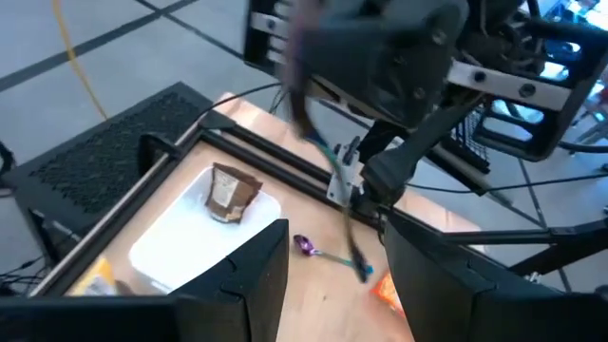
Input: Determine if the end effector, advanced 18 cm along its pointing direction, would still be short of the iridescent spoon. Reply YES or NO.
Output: YES
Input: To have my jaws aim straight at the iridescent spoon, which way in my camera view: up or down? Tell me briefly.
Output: Move down in the image.
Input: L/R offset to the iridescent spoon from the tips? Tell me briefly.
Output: 1.9 cm left to line up with the iridescent spoon.
